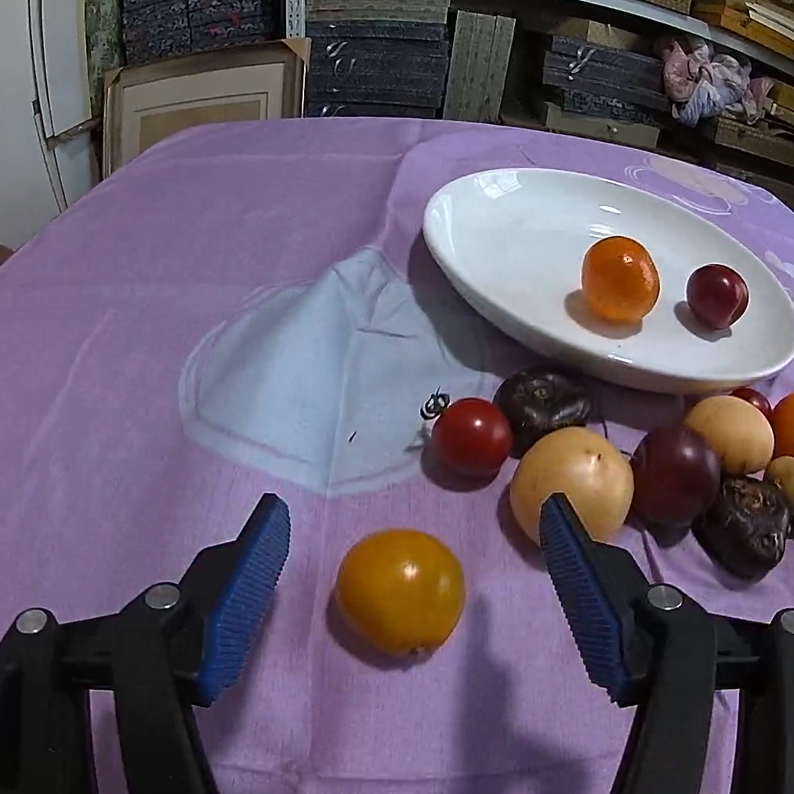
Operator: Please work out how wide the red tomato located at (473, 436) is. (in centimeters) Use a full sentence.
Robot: A gripper closing on the red tomato located at (473, 436) needs an opening of about 2.9 centimeters.
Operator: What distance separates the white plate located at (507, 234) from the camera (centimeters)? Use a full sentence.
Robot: Relative to the camera, the white plate located at (507, 234) sits at a depth of 32.7 centimeters.
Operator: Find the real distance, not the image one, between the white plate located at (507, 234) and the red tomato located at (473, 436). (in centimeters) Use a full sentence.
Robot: Taking depth into account, the white plate located at (507, 234) and the red tomato located at (473, 436) are 20.1 centimeters apart.
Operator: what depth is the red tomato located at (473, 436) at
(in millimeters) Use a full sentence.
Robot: Measured from the camera, the red tomato located at (473, 436) is 175 millimeters away.
